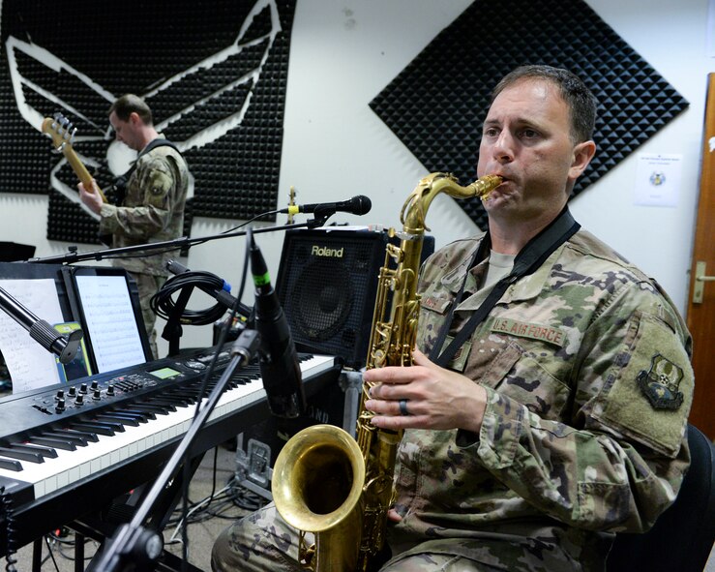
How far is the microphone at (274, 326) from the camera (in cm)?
80.9
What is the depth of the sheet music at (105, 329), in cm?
187.4
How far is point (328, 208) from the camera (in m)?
1.557
